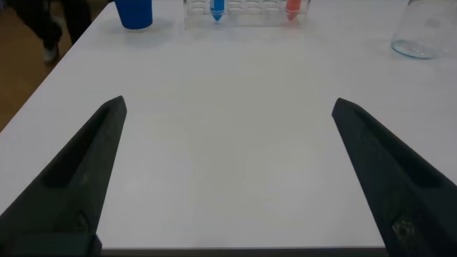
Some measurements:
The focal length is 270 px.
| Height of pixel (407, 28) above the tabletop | 45 mm |
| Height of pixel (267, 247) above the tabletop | 0 mm |
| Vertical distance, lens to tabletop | 222 mm |
